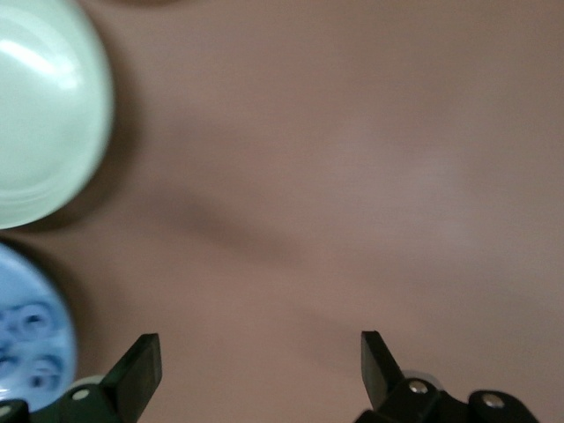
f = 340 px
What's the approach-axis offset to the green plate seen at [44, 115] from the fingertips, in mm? The fingertips would draw even with the green plate seen at [44, 115] after a forward move of 111 mm.
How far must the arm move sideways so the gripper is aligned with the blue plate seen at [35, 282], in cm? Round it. I need to move sideways to line up with the blue plate seen at [35, 282], and the move is 19 cm left.
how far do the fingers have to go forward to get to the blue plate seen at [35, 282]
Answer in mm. The forward distance from the fingertips along the tool axis to the blue plate seen at [35, 282] is 115 mm.
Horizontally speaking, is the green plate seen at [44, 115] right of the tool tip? No
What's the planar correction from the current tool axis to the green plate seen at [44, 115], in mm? In the tool frame, pointing the fingers straight at the green plate seen at [44, 115] calls for a shift of 171 mm left and 123 mm up.
